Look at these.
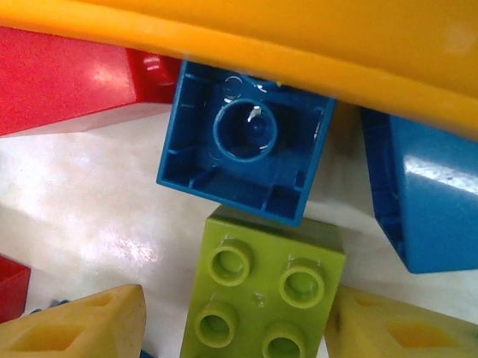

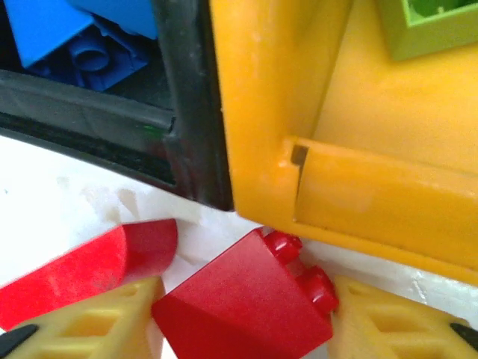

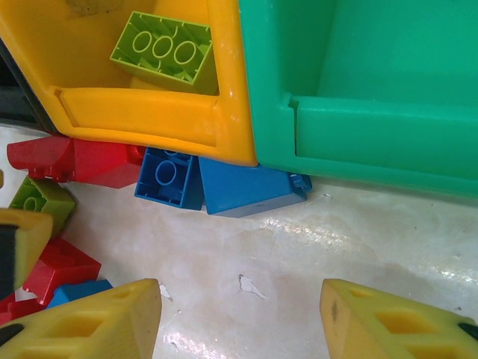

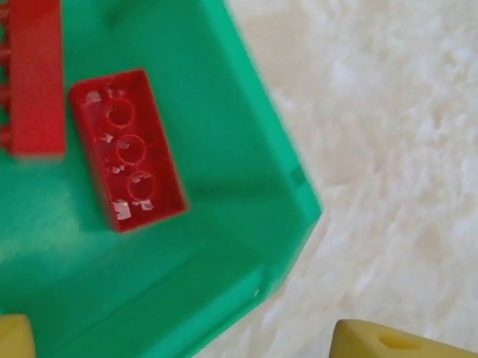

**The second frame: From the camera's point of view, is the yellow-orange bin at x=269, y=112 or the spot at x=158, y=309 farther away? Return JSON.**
{"answer": "spot at x=158, y=309"}

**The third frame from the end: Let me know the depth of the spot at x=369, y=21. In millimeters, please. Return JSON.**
{"answer_mm": 95}

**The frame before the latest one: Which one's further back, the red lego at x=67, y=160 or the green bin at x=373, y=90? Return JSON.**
{"answer": "red lego"}

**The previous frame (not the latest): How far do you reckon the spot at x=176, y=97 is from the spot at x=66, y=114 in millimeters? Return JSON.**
{"answer_mm": 72}

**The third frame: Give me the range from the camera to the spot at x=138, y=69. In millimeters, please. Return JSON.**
{"answer_mm": 167}

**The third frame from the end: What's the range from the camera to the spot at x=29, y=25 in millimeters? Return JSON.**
{"answer_mm": 98}

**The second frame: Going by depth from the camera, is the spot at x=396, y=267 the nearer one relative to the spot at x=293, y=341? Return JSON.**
{"answer": false}

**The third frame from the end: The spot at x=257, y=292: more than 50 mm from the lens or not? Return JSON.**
{"answer": true}

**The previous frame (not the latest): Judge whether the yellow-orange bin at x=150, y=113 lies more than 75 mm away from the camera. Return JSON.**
{"answer": true}

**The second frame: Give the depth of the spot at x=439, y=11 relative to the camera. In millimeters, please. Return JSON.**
{"answer_mm": 74}

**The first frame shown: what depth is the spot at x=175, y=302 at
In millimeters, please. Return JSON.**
{"answer_mm": 105}

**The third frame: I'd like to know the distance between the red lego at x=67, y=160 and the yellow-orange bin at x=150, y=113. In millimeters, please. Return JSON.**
{"answer_mm": 85}

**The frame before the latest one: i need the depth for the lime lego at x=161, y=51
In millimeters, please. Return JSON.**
{"answer_mm": 161}

